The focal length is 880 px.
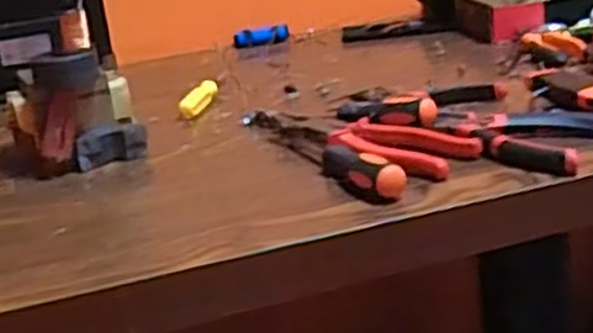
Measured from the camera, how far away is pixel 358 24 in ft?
3.961

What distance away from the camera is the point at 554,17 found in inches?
39.64

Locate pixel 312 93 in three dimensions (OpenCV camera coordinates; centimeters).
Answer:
(1.6, -7.5, 90.1)

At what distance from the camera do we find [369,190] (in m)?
0.618

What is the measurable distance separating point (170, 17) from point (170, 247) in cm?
66.8

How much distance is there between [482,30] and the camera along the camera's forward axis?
1.025 meters

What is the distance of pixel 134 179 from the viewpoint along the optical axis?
72.5 centimetres

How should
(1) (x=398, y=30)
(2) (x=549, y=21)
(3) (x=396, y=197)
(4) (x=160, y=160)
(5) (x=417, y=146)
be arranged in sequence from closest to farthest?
(3) (x=396, y=197)
(5) (x=417, y=146)
(4) (x=160, y=160)
(2) (x=549, y=21)
(1) (x=398, y=30)

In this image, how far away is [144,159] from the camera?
763 millimetres

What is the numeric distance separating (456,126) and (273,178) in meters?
0.153

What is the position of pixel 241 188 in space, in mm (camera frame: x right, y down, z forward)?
(-43, 17, 677)

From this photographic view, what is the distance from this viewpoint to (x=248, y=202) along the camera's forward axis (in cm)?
64.6

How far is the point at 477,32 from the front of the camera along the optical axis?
40.78 inches

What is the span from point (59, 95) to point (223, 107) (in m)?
0.189

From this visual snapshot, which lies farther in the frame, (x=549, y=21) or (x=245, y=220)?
(x=549, y=21)

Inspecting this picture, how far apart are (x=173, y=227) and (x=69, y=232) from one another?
75 mm

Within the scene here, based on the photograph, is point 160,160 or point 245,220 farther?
point 160,160

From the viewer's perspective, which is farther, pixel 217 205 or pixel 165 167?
pixel 165 167

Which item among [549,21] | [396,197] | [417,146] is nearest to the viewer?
[396,197]

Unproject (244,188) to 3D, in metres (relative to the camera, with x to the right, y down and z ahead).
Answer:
(-0.040, 0.017, 0.677)

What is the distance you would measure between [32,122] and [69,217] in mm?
142

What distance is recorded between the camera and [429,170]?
0.628m

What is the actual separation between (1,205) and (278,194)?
0.219 metres
